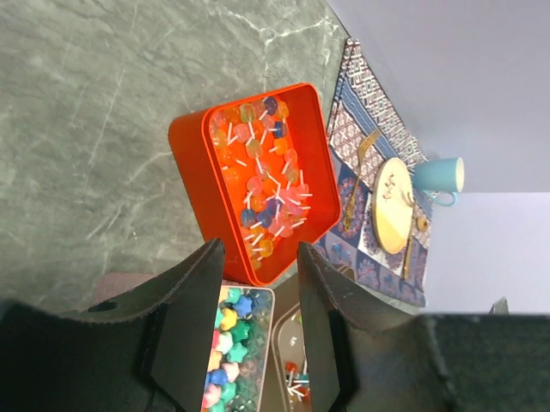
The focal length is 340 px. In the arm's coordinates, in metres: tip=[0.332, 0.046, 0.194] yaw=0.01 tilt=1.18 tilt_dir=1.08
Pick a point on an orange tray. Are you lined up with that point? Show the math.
Orange tray: at (191, 172)
Going straight down, the gripper lands at: (94, 237)
Offset right in the image ≈ 0.075 m
Offset up in the image ≈ 0.061 m
Image right, in the arm's axes = (cos(yaw), sin(yaw)) = (cos(0.01), sin(0.01)) = (1.000, 0.010)
Image up, in the arm's axes = (-sin(yaw), cos(yaw)) = (-0.010, 1.000)
Move = offset right × image right + offset up × image up = 0.075 × (1.000, 0.010) + 0.061 × (-0.010, 1.000) = (0.074, 0.062) m
New position = tip + move = (0.332, 0.046) + (0.074, 0.062) = (0.406, 0.108) m
Distance to move = √(0.074² + 0.062²) = 0.097 m
Lined up (within 0.02 m)? 0.097 ≥ 0.02, so no
